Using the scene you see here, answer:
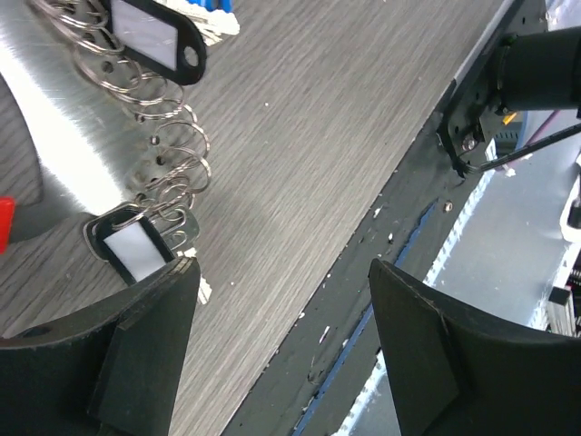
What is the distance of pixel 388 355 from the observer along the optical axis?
0.395ft

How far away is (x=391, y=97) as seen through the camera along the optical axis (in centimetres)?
23.8

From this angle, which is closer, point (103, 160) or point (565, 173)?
point (103, 160)

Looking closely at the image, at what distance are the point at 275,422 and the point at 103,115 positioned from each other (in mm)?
204

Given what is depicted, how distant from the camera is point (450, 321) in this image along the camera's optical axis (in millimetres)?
78

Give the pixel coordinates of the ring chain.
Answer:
(167, 136)

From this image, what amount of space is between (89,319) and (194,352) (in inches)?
4.23

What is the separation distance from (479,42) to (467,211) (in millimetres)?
148

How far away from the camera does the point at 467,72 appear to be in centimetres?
29.3

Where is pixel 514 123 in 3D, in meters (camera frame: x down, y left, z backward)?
(-0.103, -0.239, -0.378)

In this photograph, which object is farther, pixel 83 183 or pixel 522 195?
pixel 522 195

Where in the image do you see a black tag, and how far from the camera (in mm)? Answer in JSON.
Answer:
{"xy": [135, 251], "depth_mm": 148}

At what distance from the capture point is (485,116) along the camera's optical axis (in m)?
0.303

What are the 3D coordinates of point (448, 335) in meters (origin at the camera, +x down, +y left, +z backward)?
(0.025, -0.034, -0.076)

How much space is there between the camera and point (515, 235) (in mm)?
450

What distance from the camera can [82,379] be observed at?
6.5cm

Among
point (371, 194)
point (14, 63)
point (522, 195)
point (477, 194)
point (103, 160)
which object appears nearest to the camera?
point (14, 63)

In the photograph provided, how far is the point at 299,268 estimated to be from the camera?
215 mm

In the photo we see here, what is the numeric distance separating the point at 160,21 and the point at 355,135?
13.8 centimetres
